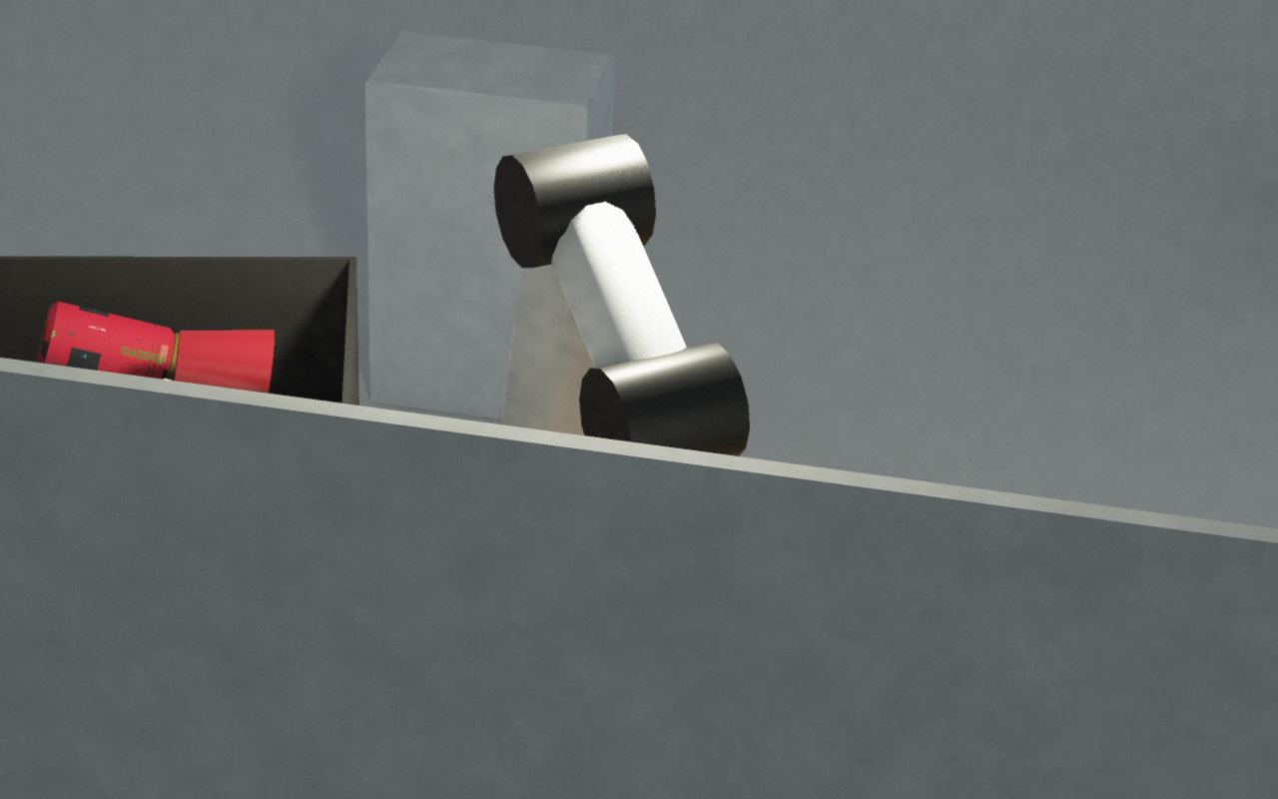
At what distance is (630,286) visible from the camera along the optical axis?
2616 millimetres

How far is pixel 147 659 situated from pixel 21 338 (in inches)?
33.25

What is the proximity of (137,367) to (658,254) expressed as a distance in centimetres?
261.4

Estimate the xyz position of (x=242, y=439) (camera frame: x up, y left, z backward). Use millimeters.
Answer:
(-32, 315, -2325)

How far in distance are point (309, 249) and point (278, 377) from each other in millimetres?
2357

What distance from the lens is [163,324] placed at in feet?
10.522

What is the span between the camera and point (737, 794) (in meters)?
2.400

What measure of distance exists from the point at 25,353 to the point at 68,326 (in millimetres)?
181

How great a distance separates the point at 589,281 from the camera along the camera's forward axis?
262.5 centimetres

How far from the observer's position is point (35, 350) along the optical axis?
321.4cm

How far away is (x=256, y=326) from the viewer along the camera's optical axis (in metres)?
3.215

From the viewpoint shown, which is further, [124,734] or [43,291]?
[43,291]

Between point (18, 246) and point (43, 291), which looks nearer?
point (43, 291)

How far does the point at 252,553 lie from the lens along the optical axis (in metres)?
2.379

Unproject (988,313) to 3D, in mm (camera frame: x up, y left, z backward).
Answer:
(161, -651, -5450)

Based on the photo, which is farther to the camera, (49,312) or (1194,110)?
(1194,110)

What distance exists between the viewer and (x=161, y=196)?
575.2 centimetres
